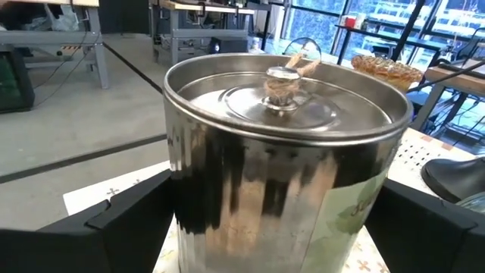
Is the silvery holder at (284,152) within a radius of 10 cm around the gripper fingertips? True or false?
true

